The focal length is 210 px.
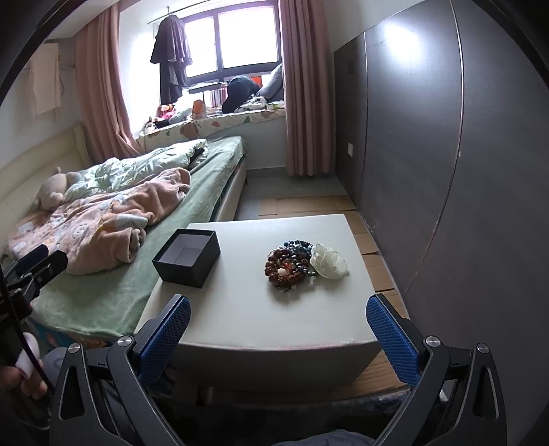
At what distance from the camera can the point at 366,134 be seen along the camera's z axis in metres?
1.064

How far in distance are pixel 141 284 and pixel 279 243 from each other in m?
0.337

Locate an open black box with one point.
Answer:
(187, 262)

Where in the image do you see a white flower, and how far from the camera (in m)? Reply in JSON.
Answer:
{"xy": [329, 262], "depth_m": 0.387}

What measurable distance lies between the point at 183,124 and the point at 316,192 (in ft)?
4.518

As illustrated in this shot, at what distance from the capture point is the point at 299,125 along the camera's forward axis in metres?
1.540

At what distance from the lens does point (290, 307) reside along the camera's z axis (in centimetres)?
34.4

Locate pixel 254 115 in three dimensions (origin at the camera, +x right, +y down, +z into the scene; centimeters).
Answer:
(-19.9, -105.5, 162.3)

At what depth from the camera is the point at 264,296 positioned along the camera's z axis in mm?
367

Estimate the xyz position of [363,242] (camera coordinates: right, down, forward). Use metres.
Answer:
(0.481, 0.036, 1.119)

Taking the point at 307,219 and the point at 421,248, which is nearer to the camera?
the point at 307,219

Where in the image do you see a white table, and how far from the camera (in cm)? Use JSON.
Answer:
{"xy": [240, 308], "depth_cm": 34.9}

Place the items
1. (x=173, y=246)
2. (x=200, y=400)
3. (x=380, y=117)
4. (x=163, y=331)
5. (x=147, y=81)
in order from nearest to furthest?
(x=163, y=331) < (x=173, y=246) < (x=200, y=400) < (x=380, y=117) < (x=147, y=81)

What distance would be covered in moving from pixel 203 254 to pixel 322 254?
229 millimetres

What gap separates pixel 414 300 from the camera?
0.695m

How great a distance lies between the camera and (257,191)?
1.748 metres

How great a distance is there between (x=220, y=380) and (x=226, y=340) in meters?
0.218

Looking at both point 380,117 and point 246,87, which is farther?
point 246,87

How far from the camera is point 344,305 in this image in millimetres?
332

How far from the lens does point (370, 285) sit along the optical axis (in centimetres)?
35.3
